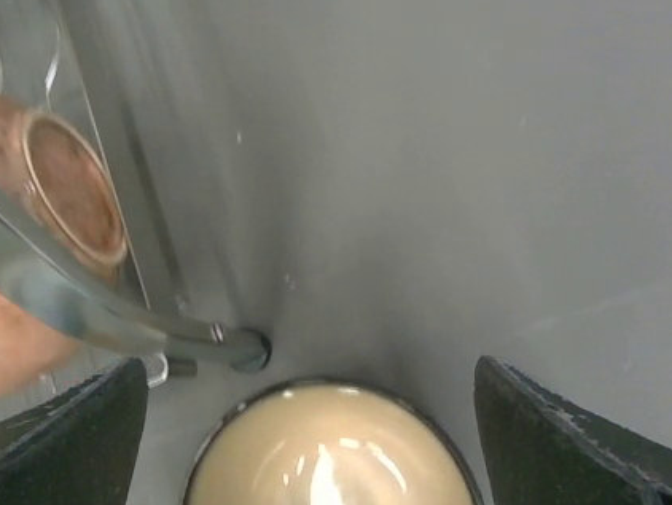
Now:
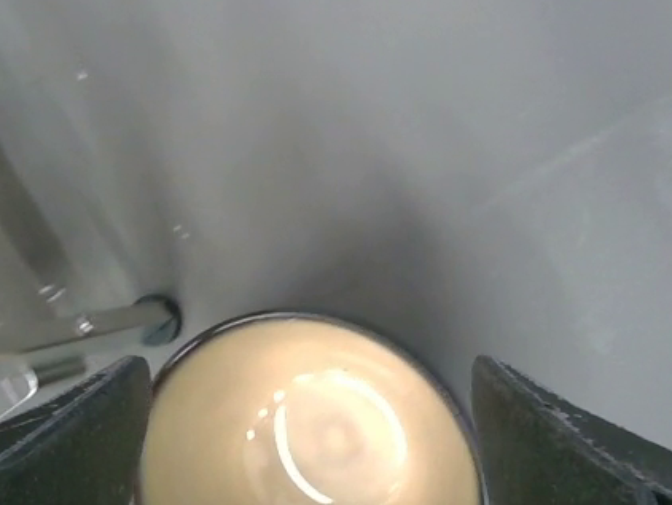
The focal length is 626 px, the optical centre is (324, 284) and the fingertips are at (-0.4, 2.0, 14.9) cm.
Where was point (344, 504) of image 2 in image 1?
out of view
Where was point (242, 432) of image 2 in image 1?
[281, 477]
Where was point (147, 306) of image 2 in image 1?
[248, 336]
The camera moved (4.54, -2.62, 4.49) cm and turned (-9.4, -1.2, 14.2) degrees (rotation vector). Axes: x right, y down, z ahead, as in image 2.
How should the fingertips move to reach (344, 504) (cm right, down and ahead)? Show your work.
Same point in image 1: out of view, so can't triangulate
Depth: about 25.0 cm
Right of the camera = (x - centre x) * depth / focal length = (344 - 324) * 25.0 / 626 = 0.8 cm
Down from the camera = (y - centre y) * depth / focal length = (504 - 284) * 25.0 / 626 = 8.8 cm
Offset = (right, down, depth) - fingertips = (0.8, 8.8, 25.0) - (-0.4, 2.0, 14.9) = (1.2, 6.8, 10.1) cm
Between the fingers? no
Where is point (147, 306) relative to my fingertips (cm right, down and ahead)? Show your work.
Same point in image 1: (248, 336)
Lens distortion: small
Corrected for the turn = (248, 336) rotated by (9.4, 1.2, -14.2) degrees = (264, 250)
Parallax in x = 264 - 147 = 117 px
Pixels from centre = 264 - 324 = -60 px
Depth = (focal length * move right - pixels from centre * move ahead) / parallax = (626 * 4.54 - (-60) * 4.49) / 117 = (2842.04 - (-269.4)) / 117 = 3111.44 / 117 = 26.6 cm
Right of the camera = (x - centre x) * depth / focal length = (147 - 324) * 26.6 / 626 = -7.5 cm
Down from the camera = (y - centre y) * depth / focal length = (306 - 284) * 26.6 / 626 = 0.9 cm
Offset = (right, down, depth) - fingertips = (-7.5, 0.9, 26.6) - (-0.4, 2.0, 14.9) = (-7.1, -1.1, 11.7) cm
Between the fingers? no
